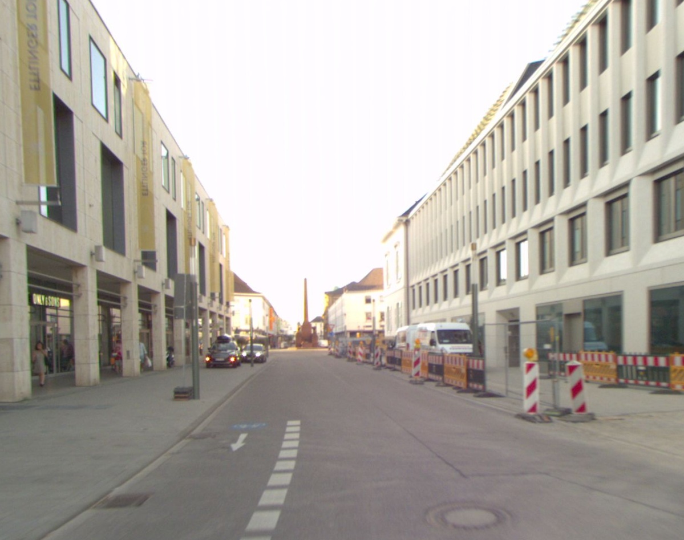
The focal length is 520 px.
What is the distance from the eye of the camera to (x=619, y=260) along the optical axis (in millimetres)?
17148

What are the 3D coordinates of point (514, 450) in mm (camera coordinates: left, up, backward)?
(-2643, -2727, -7365)

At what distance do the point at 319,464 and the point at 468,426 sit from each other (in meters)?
3.71

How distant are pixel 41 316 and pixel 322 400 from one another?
14.4m

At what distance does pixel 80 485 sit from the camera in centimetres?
632

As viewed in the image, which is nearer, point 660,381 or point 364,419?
point 364,419

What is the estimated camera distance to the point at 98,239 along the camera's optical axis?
2045 cm

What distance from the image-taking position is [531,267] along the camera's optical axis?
2348 cm

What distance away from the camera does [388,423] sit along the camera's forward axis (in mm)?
9860

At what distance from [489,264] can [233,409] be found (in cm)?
1950

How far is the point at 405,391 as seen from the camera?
1595 centimetres

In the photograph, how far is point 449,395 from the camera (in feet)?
49.3

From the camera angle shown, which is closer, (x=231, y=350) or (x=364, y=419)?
(x=364, y=419)

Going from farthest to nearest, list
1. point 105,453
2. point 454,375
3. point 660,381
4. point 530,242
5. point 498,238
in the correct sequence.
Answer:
point 498,238 > point 530,242 > point 454,375 > point 660,381 > point 105,453

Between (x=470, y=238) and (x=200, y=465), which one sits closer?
(x=200, y=465)

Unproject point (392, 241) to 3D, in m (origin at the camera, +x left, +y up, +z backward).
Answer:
(-5.74, 2.77, -56.52)

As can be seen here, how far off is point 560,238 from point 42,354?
19.9 metres

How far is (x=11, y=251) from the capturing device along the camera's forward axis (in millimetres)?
14268

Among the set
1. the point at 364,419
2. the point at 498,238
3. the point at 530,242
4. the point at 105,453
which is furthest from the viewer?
the point at 498,238

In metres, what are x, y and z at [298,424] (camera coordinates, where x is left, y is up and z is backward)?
(0.86, -3.21, -10.45)

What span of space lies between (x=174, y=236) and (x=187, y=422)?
23.9 meters

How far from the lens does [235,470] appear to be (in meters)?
6.91

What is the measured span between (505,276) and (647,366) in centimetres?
1392
